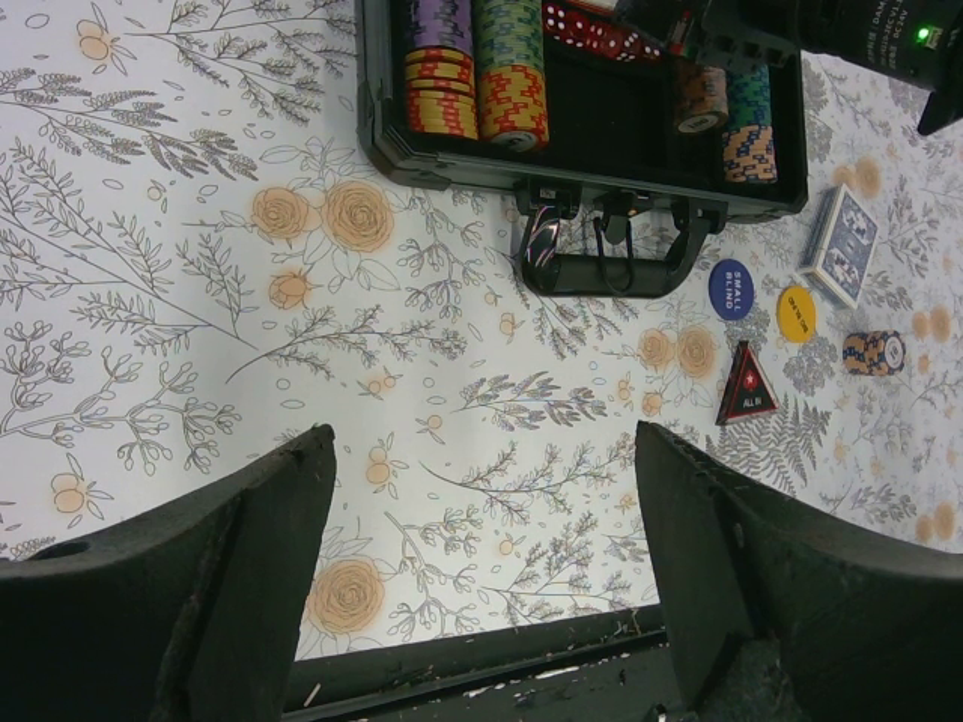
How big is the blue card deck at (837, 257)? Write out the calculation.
Actual size ≈ 8.7 cm
Edges: (826, 292), (856, 201)
Size in pixels = √((856 − 826)² + (292 − 201)²) = 96 px
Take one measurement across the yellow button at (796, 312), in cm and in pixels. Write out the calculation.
Actual size ≈ 4.8 cm
Edges: (796, 286), (796, 343)
Size in pixels = 343 − 286 = 57 px
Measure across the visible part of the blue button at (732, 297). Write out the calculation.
Actual size ≈ 4.8 cm
Edges: (732, 259), (732, 321)
Size in pixels = 321 − 259 = 62 px
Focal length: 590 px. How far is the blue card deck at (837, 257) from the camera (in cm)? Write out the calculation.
Depth = focal length × actual size ÷ size in pixels = 590 × 8.7 ÷ 96 = 53.5 cm
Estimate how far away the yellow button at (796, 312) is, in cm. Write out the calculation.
Depth = focal length × actual size ÷ size in pixels = 590 × 4.8 ÷ 57 = 49.7 cm
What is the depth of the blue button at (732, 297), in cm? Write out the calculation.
Depth = focal length × actual size ÷ size in pixels = 590 × 4.8 ÷ 62 = 45.7 cm
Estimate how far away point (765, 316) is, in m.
0.47
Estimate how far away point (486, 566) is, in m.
0.35
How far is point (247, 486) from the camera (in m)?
0.10
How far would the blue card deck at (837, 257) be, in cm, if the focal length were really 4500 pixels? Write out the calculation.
Depth = focal length × actual size ÷ size in pixels = 4500 × 8.7 ÷ 96 = 407.8 cm
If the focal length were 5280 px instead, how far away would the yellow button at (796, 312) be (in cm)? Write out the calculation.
Depth = focal length × actual size ÷ size in pixels = 5280 × 4.8 ÷ 57 = 444.6 cm
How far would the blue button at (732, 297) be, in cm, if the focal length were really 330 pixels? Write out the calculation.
Depth = focal length × actual size ÷ size in pixels = 330 × 4.8 ÷ 62 = 25.5 cm
